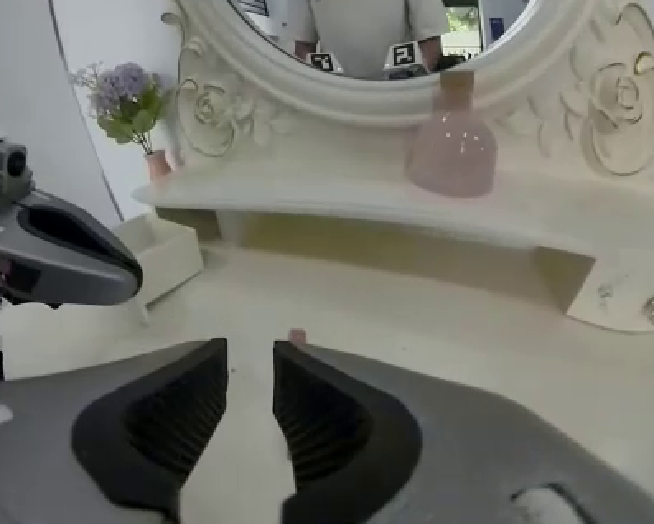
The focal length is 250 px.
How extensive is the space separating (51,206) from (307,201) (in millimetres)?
211

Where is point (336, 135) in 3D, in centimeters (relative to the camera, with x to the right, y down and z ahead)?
(1.8, -15.2, 28.6)

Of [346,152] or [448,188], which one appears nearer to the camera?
[448,188]

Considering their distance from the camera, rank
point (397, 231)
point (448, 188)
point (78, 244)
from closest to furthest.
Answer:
point (78, 244) < point (448, 188) < point (397, 231)

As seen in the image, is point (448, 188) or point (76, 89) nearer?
point (448, 188)

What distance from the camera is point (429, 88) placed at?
219 millimetres

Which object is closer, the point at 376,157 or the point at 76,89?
the point at 376,157

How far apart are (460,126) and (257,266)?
0.258 metres

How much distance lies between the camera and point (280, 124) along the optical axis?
0.962ft

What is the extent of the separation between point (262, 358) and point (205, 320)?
77mm

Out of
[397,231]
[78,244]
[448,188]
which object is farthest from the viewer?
[397,231]

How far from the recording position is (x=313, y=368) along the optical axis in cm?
9.3

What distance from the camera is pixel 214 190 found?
0.270 metres

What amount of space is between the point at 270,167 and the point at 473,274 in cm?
28.3

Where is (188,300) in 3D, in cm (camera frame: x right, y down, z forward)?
(-15.2, 4.8, 25.1)

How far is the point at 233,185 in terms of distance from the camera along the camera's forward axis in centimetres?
27.9

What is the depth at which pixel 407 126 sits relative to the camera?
25.0 cm

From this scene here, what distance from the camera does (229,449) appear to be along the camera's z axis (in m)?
0.144

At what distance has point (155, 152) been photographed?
35.9 centimetres

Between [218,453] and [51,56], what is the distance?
0.949 metres

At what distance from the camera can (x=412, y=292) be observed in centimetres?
25.9

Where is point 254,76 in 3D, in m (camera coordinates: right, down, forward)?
(-0.077, -0.229, 0.247)

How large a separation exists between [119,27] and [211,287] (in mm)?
523
